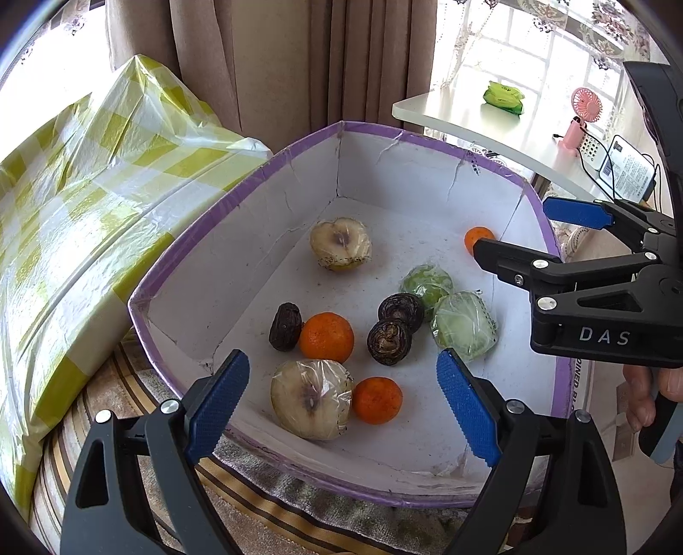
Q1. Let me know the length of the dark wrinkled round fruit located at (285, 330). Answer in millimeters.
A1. 40 millimeters.

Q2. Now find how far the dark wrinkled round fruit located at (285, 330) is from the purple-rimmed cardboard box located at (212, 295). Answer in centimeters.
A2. 6.6 centimeters.

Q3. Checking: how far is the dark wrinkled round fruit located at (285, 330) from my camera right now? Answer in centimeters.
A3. 20.3 centimeters.

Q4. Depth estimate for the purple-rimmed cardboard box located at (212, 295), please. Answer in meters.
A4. 0.192 meters.

